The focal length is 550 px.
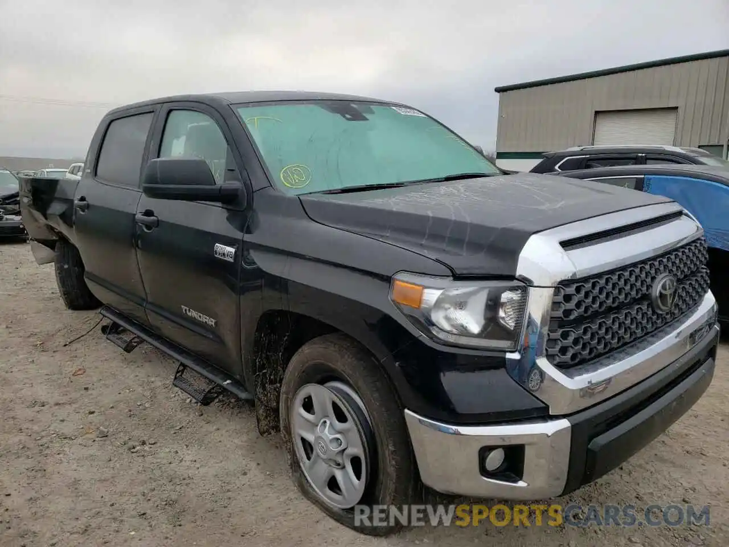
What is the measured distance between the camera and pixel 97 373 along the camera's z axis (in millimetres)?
4141

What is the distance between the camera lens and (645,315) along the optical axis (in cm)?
208

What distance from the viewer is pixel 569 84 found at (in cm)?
2038

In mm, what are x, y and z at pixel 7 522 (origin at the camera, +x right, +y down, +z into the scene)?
(-1579, 1098, 2422)

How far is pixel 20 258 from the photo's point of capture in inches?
370

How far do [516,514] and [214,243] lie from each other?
1902 millimetres

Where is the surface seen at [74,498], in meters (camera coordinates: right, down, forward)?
(-1.37, 1.06, 2.59)

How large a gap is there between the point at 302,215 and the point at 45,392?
2638mm

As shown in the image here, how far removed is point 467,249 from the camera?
1876 mm

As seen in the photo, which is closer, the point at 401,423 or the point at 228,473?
the point at 401,423

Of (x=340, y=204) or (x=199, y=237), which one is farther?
(x=199, y=237)

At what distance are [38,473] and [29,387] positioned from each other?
1291 millimetres

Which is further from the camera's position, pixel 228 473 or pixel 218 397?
pixel 218 397

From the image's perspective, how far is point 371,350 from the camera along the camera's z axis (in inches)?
77.5

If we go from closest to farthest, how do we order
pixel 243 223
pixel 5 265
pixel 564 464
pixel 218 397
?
pixel 564 464 < pixel 243 223 < pixel 218 397 < pixel 5 265

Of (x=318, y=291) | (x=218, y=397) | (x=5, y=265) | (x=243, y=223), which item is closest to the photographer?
(x=318, y=291)

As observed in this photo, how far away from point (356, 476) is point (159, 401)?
1939 mm

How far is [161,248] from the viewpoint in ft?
10.4

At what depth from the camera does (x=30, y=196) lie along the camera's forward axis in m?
5.29

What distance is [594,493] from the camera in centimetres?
258

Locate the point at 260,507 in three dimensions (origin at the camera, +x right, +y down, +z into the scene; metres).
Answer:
(-0.48, 1.08, 2.52)

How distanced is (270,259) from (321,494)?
1.06 meters

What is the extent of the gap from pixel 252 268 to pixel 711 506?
2.33 meters
